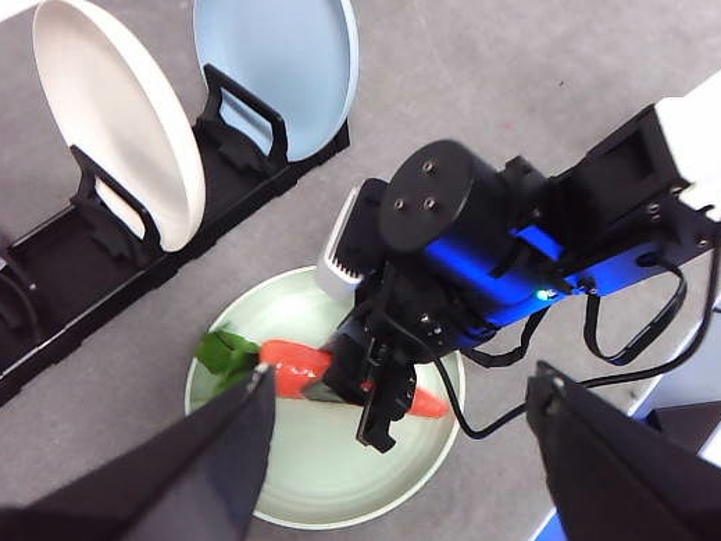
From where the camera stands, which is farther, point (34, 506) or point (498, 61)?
point (498, 61)

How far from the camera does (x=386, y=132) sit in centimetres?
64.4

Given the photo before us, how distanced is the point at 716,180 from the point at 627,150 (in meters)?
0.040

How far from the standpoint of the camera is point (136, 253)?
55.4 cm

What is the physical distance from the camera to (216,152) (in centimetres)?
63.2

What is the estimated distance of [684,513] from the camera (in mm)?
74

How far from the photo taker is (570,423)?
0.344ft

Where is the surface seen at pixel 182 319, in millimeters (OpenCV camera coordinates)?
(-148, 40, 541)

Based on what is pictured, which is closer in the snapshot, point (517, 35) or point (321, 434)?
point (321, 434)

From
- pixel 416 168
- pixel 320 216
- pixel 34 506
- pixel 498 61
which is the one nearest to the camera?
pixel 34 506

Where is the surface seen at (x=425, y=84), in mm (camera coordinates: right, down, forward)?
(71, -203, 680)

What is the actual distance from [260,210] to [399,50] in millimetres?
265

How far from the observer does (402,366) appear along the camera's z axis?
1.214ft

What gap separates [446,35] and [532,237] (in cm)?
49.9

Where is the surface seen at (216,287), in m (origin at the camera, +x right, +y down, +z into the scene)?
(-0.124, 0.014, 0.556)

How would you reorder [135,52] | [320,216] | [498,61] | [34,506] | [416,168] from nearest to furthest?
[34,506], [416,168], [135,52], [320,216], [498,61]

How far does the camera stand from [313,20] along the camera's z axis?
0.548m

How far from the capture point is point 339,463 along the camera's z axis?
1.517 feet

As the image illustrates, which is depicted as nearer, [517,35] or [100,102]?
[100,102]

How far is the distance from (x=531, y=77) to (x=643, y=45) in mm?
144

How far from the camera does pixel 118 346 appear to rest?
0.530 metres

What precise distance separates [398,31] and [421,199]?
0.495 meters

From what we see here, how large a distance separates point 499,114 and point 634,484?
60.5cm
